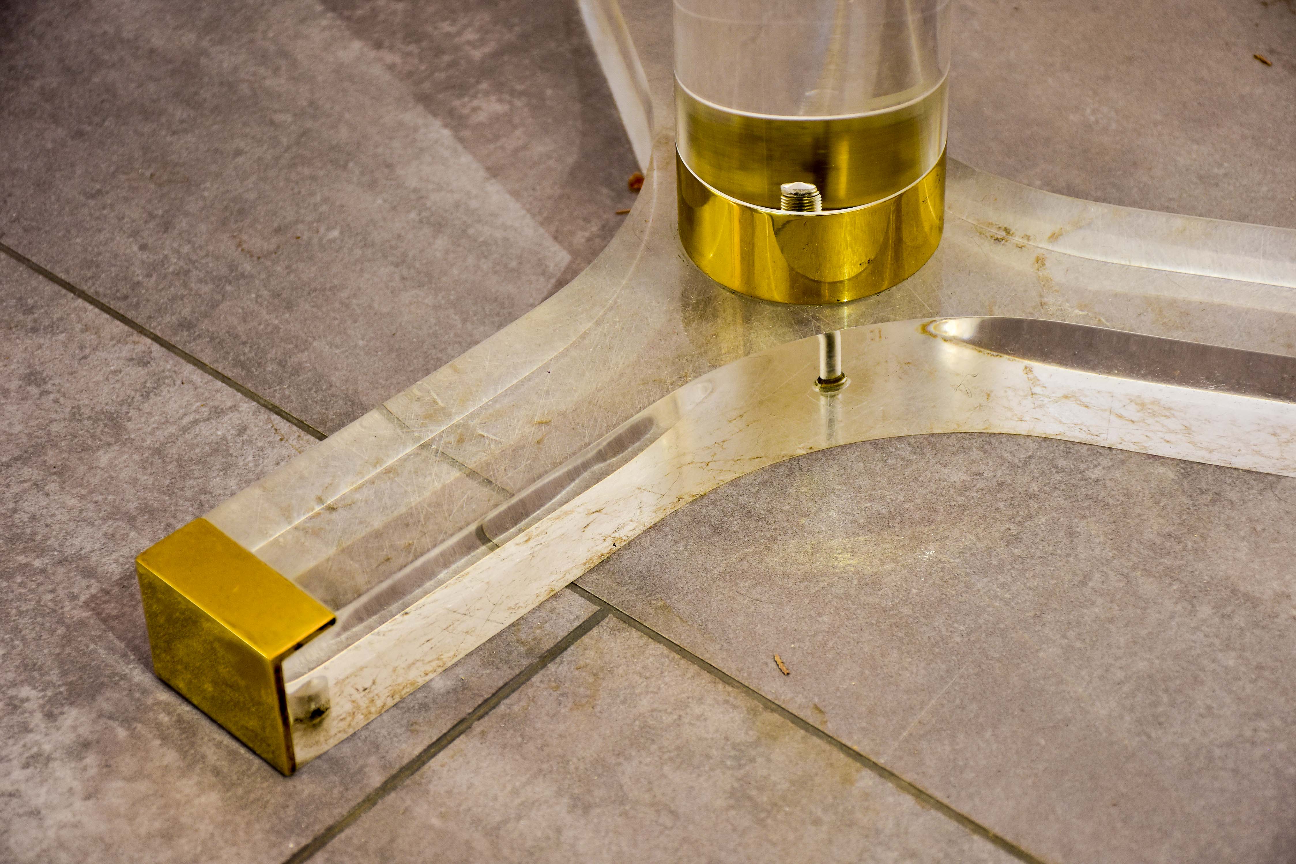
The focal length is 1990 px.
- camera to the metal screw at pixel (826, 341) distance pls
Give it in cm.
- It's about 47.7 centimetres away.
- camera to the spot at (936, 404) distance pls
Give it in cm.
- It's about 49.2 centimetres away.
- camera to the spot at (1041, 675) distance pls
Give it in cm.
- It's about 44.3 centimetres away.
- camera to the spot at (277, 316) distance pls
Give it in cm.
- It's about 54.7 centimetres away.
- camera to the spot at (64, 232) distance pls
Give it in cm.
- It's about 57.8 centimetres away.
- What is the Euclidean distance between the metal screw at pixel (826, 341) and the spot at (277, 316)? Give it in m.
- I'd say 0.161 metres.
